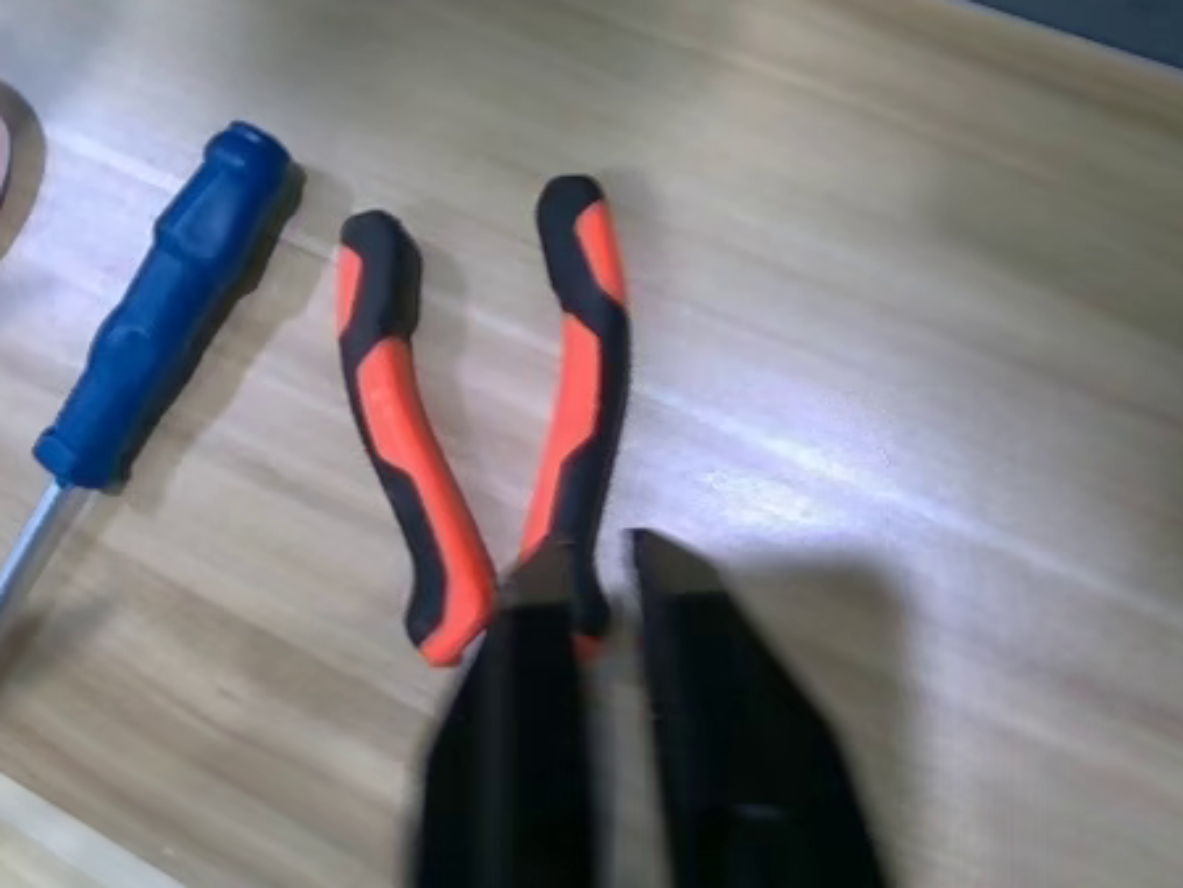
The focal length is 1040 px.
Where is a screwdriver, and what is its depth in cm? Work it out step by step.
Position in the image: (148, 345)
Opposite edges: (59, 417), (133, 457)
Apparent span = √((133 - 59)² + (457 - 417)²) = 84 px
Actual span ≈ 1.9 cm
Depth = focal length × actual span / apparent span = 1040 × 1.9 / 84 = 23.5 cm
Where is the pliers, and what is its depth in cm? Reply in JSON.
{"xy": [450, 595], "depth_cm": 20.7}
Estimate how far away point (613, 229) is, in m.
0.218
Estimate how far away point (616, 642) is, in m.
0.206
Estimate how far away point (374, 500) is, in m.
0.224
